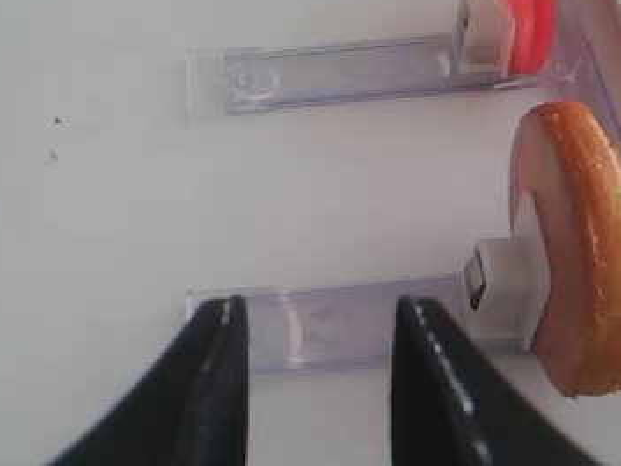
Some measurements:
Who's farther from the camera here, the spot at pixel column 73, row 152 or the spot at pixel column 486, row 350?
Answer:
The spot at pixel column 73, row 152 is farther.
The spot at pixel column 322, row 189 — depth?
Answer:
Approximately 0.367 m.
Find the depth of the spot at pixel column 30, row 245.
Answer:
I'd say 0.361 m.
Work out how far the spot at pixel column 196, row 287 is from the spot at pixel column 322, row 189.
Answer:
About 0.068 m apart.
How far away does the spot at pixel column 196, row 287 sit from the point where this was shot?
Answer:
Estimated at 0.347 m.
Please estimate how far the spot at pixel column 373, row 139 lies from the spot at pixel column 30, row 245.
Answer:
approx 0.152 m
Is the gap between the camera and the spot at pixel column 373, row 139 smaller than 0.2 m?
Answer:
no
